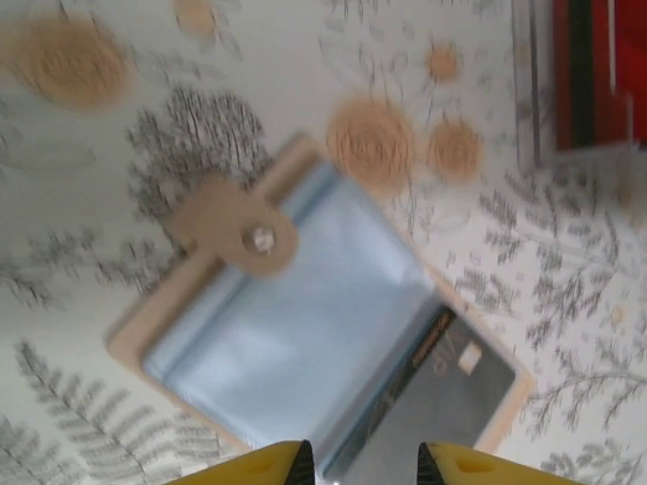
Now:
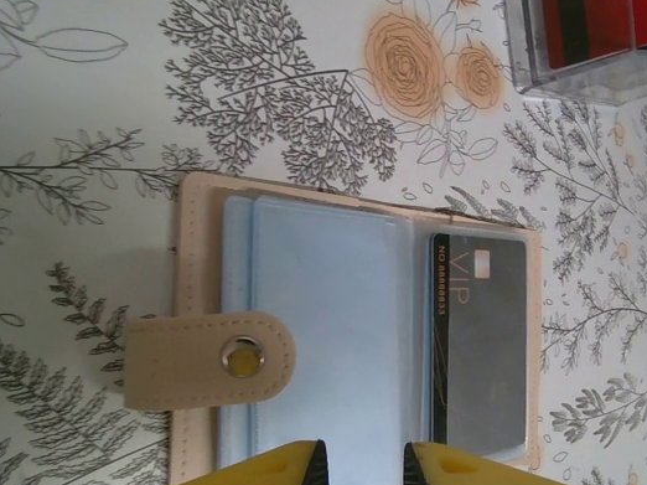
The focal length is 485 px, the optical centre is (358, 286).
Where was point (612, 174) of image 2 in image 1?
[611, 238]
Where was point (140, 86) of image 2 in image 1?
[105, 192]
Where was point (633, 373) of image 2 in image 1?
[618, 440]
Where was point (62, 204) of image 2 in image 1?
[32, 295]
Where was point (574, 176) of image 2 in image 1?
[561, 243]
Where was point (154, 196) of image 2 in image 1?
[112, 286]
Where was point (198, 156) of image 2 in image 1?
[154, 250]
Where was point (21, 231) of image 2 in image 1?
out of view
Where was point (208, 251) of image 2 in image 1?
[157, 330]
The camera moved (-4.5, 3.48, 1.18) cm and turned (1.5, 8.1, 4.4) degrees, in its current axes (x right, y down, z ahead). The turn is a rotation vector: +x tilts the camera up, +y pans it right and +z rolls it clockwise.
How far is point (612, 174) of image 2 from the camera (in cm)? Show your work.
In image 1: (611, 238)
Lens distortion: small
Without the rotation = (611, 238) rotated by (-1.5, -8.1, -4.4) degrees = (525, 238)
Disparity in x = 525 − 612 = -87 px
Pixels from centre = 525 − 358 = 167 px
Depth = (focal length × move right − pixels from centre × move ahead) ÷ disparity = (485 × (-4.5) − 167 × 1.18) ÷ (-87) = (-2182.5 − 197.06) ÷ (-87) = -2379.56 ÷ (-87) = 27.4 cm
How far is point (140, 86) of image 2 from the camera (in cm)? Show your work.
In image 1: (105, 192)
Lens distortion: small
Without the rotation = (105, 192) rotated by (-1.5, -8.1, -4.4) degrees = (5, 221)
Disparity in x = 5 − 140 = -135 px
Pixels from centre = 5 − 358 = -353 px
Depth = (focal length × move right − pixels from centre × move ahead) ÷ disparity = (485 × (-4.5) − (-353) × 1.18) ÷ (-135) = (-2182.5 − (-416.54)) ÷ (-135) = -1765.96 ÷ (-135) = 13.1 cm
